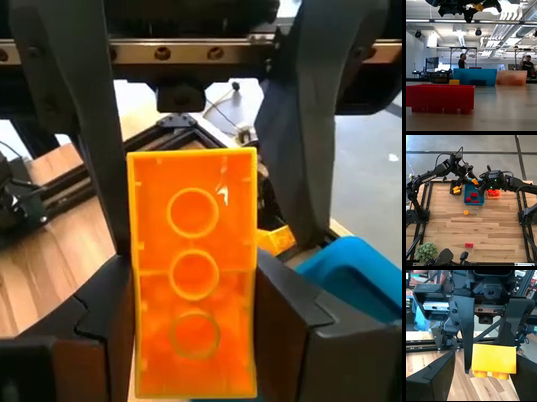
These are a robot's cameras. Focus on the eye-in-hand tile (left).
**Question:** Depth to pixel (206, 310), please. Answer in cm.
**Answer:** 9.6

**Question:** What is the distance between the camera and pixel (126, 216)? Answer in cm.
**Answer:** 10.7

**Question:** Tell which is farther away: pixel (271, 68) or the long orange block near (195, 278).
**Answer:** pixel (271, 68)

**Question:** Of pixel (139, 49) and pixel (160, 157), which one is farther from the camera?
**Answer:** pixel (139, 49)

**Question:** Now find how far pixel (91, 129) is from the long orange block near (195, 278). Answer in cm.
**Answer:** 5.4

**Question:** Work out whether pixel (91, 129) or pixel (184, 66) is the more distant one.
**Answer:** pixel (184, 66)

